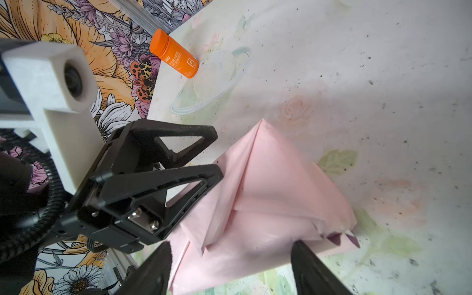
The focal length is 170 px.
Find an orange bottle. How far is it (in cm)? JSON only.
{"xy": [164, 46], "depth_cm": 37.2}
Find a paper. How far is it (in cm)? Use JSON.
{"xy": [276, 203], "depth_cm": 10.7}
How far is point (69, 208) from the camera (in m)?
0.110
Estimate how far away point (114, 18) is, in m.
0.556
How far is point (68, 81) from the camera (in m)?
0.100
